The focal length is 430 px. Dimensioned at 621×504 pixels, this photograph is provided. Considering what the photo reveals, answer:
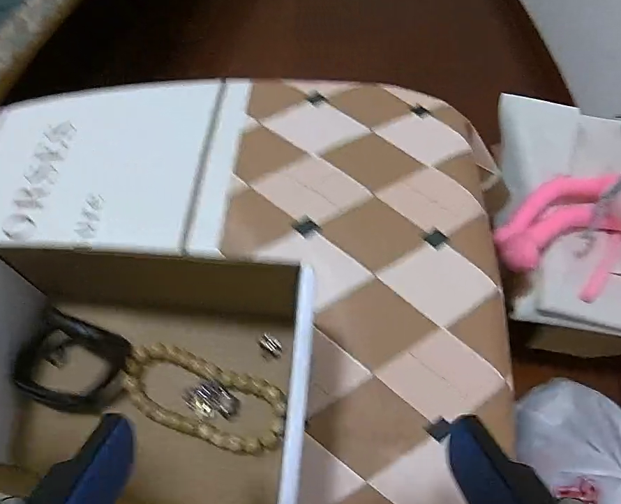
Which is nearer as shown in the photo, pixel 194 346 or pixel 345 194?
pixel 194 346

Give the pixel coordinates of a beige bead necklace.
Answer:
(182, 358)

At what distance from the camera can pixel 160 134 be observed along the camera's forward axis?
1.003 feet

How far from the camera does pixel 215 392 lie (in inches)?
8.57

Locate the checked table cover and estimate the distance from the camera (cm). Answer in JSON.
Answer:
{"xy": [398, 281], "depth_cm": 25.3}

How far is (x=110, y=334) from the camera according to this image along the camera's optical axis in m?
0.21

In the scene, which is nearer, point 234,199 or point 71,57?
point 234,199

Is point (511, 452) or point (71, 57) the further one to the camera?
point (71, 57)

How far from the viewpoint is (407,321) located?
0.794 feet

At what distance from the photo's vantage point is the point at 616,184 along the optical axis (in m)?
0.55

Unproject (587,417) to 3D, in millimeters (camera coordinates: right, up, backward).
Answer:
(417, -229, -507)

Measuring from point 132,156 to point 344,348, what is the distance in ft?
0.67

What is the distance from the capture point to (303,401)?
0.15m

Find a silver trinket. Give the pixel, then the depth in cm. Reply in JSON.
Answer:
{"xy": [213, 401], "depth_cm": 21.5}

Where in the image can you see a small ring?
[271,346]

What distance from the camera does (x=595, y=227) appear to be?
1.932ft

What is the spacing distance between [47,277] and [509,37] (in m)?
1.43

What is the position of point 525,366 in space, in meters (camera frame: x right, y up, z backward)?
(0.369, -0.184, -0.649)

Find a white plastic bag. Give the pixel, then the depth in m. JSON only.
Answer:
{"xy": [587, 449], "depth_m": 0.469}

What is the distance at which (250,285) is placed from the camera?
0.655 ft

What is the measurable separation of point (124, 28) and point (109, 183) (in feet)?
3.72

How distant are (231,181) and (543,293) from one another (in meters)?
0.44

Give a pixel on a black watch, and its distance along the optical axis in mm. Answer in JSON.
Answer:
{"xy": [63, 365], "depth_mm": 220}
